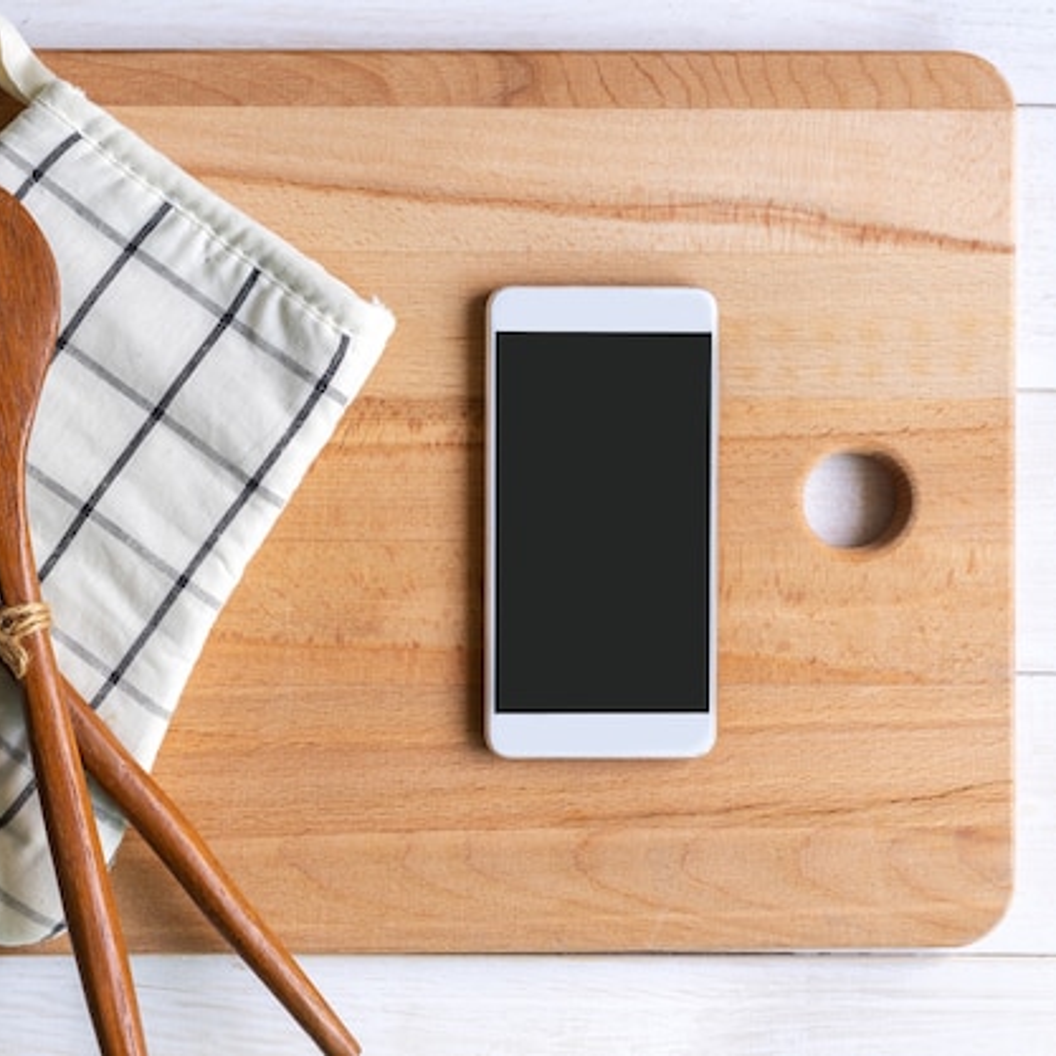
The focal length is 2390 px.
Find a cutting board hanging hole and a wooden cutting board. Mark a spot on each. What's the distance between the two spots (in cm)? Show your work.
Cutting board hanging hole: pixel (859, 500), depth ~ 72.3 cm
Wooden cutting board: pixel (398, 487), depth ~ 71.0 cm
Offset across the image ~ 14.0 cm
Depth offset = 72.3 - 71.0 = 1.3 cm
Straight-line distance = sqrt(offset across the image**2 + depth offset**2) = sqrt(14.0**2 + 1.3**2) = 14.1 cm
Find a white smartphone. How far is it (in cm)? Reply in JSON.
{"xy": [601, 520], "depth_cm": 70.3}
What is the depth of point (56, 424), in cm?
69.1
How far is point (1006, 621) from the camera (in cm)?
71.3
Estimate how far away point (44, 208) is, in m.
0.691
